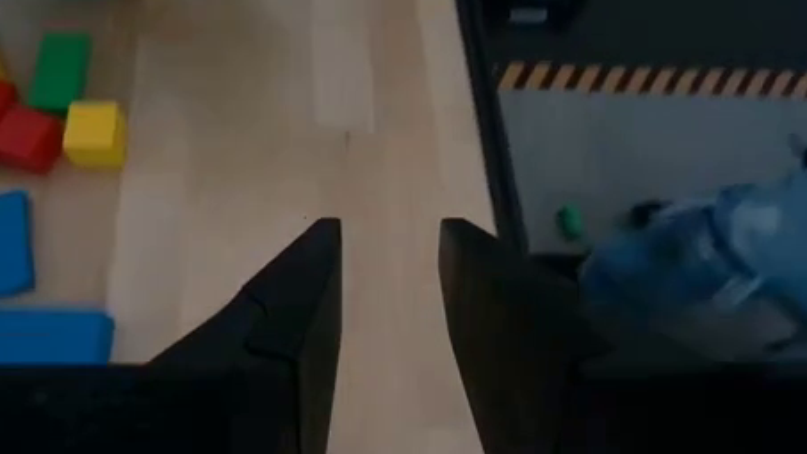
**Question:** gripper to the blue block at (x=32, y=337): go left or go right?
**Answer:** I'm going with left.

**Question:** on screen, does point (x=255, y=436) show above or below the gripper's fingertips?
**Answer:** In the image, point (x=255, y=436) is below the gripper's fingertips.

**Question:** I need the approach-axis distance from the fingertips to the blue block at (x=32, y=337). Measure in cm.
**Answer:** The blue block at (x=32, y=337) is 15 cm ahead.

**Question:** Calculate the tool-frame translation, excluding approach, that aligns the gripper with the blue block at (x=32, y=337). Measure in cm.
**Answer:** It's 17 cm to the left and 14 cm down in the gripper's frame.

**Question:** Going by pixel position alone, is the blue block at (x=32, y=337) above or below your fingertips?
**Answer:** In the photo, the blue block at (x=32, y=337) is below the fingertips.

